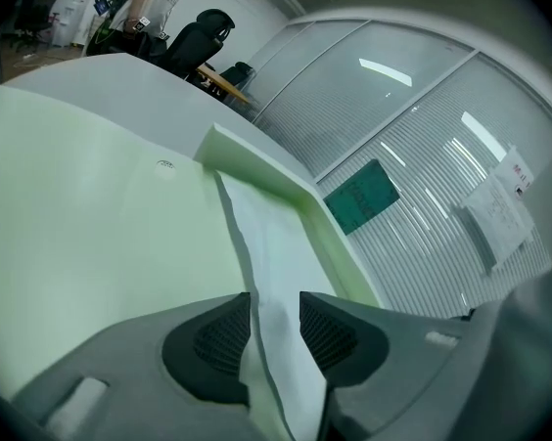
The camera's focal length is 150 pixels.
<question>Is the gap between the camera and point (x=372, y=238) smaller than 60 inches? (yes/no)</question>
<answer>Yes.</answer>
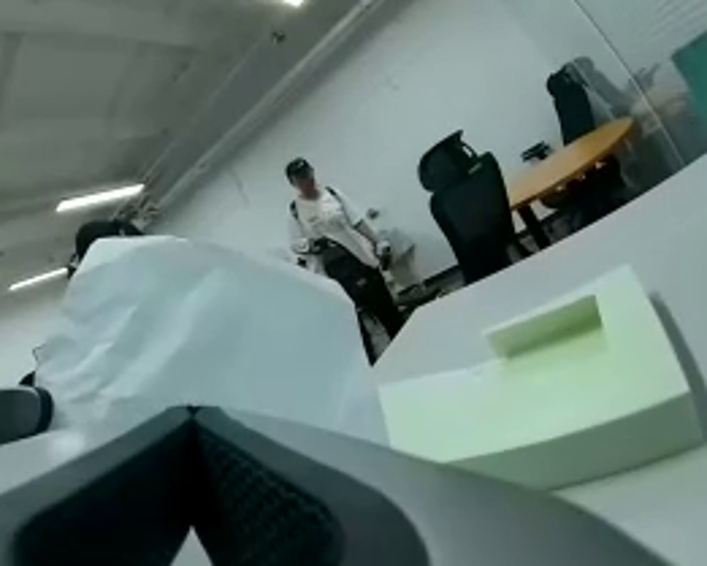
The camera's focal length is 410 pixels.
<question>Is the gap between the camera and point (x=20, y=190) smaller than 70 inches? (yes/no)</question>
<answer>No.</answer>
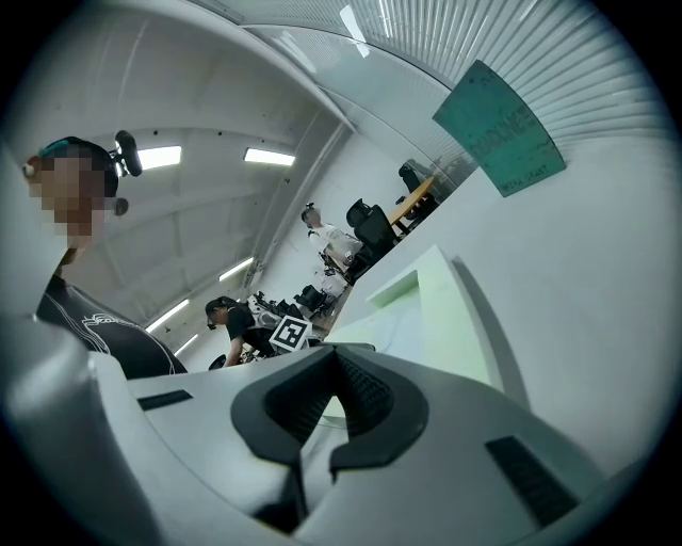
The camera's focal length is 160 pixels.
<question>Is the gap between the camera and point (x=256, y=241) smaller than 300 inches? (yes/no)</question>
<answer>Yes.</answer>
